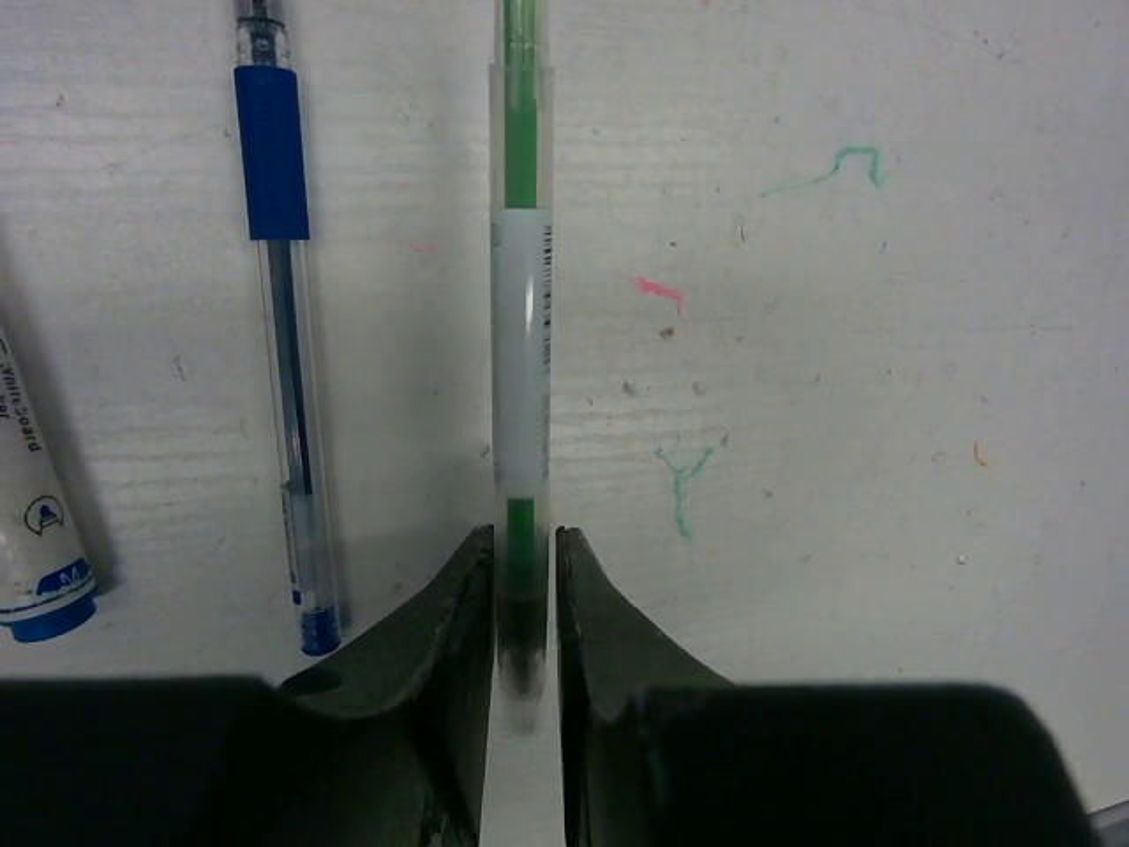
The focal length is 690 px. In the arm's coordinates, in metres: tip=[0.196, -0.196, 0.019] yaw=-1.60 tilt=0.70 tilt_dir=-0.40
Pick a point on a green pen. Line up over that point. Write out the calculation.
Green pen: at (515, 353)
Where the gripper would land: (525, 525)
Offset right in the image: about -0.003 m
Offset up in the image: about 0.040 m
Image right, in the arm's axes = (cos(yaw), sin(yaw)) = (cos(-1.60), sin(-1.60)) = (-0.029, -1.000)
Image up, in the arm's axes = (-sin(yaw), cos(yaw)) = (1.000, -0.029)
Move = offset right * image right + offset up * image up = -0.003 * (-0.029, -1.000) + 0.040 * (1.000, -0.029) = (0.040, 0.002) m
Goal = tip + move = (0.196, -0.196) + (0.040, 0.002) = (0.236, -0.194) m
Distance to move = sqrt(0.040^2 + 0.002^2) = 0.040 m
Lined up before the move (within 0.02 m)? 0.040 >= 0.02, so no
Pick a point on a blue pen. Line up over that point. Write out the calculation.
Blue pen: at (290, 404)
Where the gripper would land: (525, 525)
Offset right in the image: about -0.048 m
Offset up in the image: about 0.031 m
Image right, in the arm's axes = (cos(yaw), sin(yaw)) = (cos(-1.60), sin(-1.60)) = (-0.029, -1.000)
Image up, in the arm's axes = (-sin(yaw), cos(yaw)) = (1.000, -0.029)
Move = offset right * image right + offset up * image up = -0.048 * (-0.029, -1.000) + 0.031 * (1.000, -0.029) = (0.032, 0.047) m
Goal = tip + move = (0.196, -0.196) + (0.032, 0.047) = (0.228, -0.149) m
Distance to move = sqrt(0.032^2 + 0.047^2) = 0.057 m
Lined up before the move (within 0.02 m)? 0.057 >= 0.02, so no
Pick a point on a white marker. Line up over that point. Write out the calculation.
White marker: at (36, 512)
Where the gripper would land: (525, 525)
Offset right in the image: about -0.089 m
Offset up in the image: about 0.015 m
Image right, in the arm's axes = (cos(yaw), sin(yaw)) = (cos(-1.60), sin(-1.60)) = (-0.029, -1.000)
Image up, in the arm's axes = (-sin(yaw), cos(yaw)) = (1.000, -0.029)
Move = offset right * image right + offset up * image up = -0.089 * (-0.029, -1.000) + 0.015 * (1.000, -0.029) = (0.018, 0.089) m
Goal = tip + move = (0.196, -0.196) + (0.018, 0.089) = (0.214, -0.107) m
Distance to move = sqrt(0.018^2 + 0.089^2) = 0.091 m
Lined up before the move (within 0.02 m)? 0.091 >= 0.02, so no
